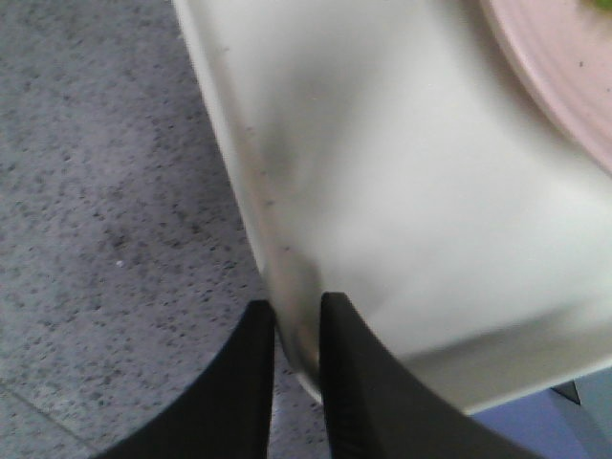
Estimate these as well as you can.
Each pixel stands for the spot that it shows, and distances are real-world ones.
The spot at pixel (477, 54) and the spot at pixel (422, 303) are 0.074 m apart.
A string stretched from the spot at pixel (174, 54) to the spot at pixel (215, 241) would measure 0.085 m.
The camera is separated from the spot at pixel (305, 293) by 0.130 m.
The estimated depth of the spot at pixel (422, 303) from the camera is 0.134 m.
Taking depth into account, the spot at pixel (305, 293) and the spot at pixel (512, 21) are 0.094 m apart.
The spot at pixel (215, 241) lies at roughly 0.210 m from the camera.
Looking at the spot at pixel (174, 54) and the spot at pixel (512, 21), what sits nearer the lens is the spot at pixel (512, 21).
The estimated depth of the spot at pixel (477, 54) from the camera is 0.137 m.
